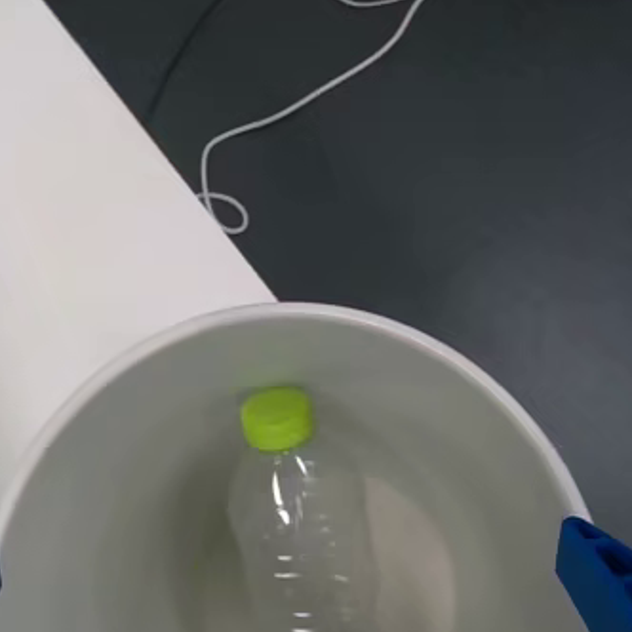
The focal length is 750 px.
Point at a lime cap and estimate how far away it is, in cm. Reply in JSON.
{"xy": [284, 415], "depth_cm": 31.7}
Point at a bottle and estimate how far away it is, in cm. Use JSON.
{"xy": [299, 526], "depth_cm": 34.1}
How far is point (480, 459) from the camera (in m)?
0.299
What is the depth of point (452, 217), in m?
1.328
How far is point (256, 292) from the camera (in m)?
0.527
